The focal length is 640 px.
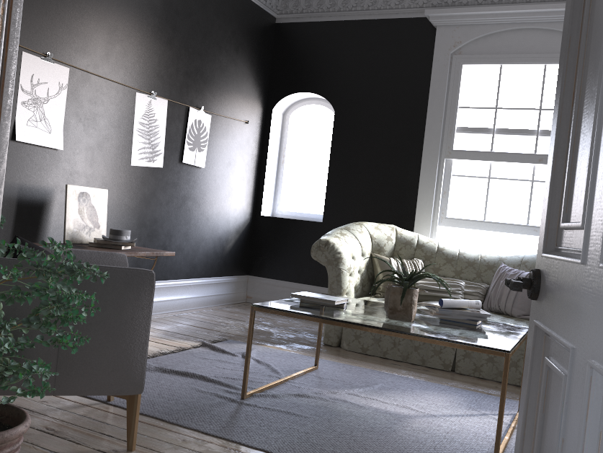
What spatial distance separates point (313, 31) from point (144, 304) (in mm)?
5687

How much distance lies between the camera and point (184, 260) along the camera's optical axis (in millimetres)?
6651

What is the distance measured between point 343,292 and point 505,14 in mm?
3352

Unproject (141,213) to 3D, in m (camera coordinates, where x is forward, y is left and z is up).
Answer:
(5.95, 1.50, 0.12)

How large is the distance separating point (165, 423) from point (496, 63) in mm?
5149

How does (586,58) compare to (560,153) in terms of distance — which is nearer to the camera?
(586,58)

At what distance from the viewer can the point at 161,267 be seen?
6.31 m

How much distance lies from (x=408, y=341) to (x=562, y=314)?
4.13 meters

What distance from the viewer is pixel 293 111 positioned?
8.07 meters

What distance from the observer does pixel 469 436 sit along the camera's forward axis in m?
3.53

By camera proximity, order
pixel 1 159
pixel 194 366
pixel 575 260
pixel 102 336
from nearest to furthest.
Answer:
pixel 1 159
pixel 575 260
pixel 102 336
pixel 194 366

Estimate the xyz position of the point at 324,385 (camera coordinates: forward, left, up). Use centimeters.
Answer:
(426, -15, -106)

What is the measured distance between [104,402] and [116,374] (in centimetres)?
81

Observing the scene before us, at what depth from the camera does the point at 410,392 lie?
14.2ft

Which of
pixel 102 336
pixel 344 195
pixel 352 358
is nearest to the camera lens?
pixel 102 336

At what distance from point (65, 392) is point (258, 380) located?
1736mm

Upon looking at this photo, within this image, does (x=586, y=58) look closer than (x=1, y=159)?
No

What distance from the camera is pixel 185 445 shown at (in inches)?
115

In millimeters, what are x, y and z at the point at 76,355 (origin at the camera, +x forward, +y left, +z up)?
(2627, 932, -533)

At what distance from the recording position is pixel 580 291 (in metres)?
1.21

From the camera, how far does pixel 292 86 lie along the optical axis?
25.4 ft

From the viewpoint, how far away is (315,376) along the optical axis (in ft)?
14.7
